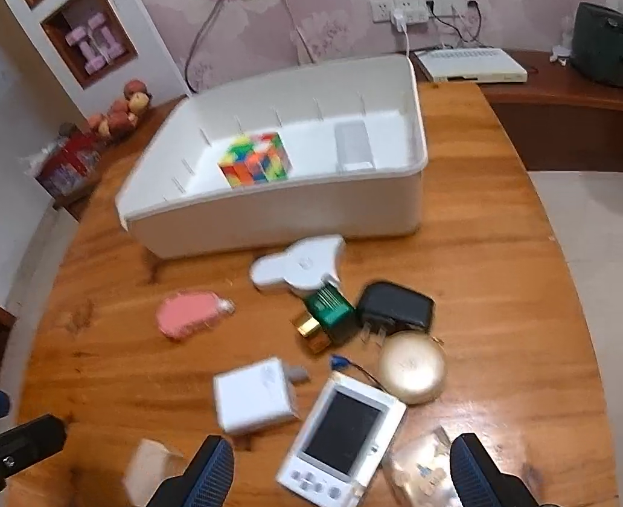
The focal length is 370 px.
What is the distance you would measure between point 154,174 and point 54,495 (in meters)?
0.383

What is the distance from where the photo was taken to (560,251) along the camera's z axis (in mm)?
284

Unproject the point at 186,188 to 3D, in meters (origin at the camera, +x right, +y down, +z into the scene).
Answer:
(-0.166, -0.093, 0.480)

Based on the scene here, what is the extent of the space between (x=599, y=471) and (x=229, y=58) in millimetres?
1531

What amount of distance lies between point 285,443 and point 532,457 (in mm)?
180

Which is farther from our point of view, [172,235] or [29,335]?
[29,335]

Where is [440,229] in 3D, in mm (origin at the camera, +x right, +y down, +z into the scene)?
(117, -26, 331)

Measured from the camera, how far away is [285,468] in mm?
213

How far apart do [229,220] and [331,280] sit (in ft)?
0.360

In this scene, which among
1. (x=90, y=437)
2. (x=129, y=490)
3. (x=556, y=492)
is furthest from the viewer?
(x=90, y=437)

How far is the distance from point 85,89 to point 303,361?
1.477 metres

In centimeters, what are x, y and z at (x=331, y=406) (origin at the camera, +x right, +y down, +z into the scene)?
(1.3, 10.1, 23.3)

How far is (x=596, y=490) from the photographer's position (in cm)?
15.9

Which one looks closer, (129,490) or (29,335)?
(129,490)

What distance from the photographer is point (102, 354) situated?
35.6 cm

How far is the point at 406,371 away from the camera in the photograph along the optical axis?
0.788 ft

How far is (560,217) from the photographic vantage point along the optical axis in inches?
41.82

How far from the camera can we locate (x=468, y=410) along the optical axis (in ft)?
0.742

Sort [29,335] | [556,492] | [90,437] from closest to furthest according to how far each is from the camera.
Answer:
[556,492] → [90,437] → [29,335]

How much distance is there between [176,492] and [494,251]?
12.06 inches

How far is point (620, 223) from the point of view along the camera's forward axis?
0.984m

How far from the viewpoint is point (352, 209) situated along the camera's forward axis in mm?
308
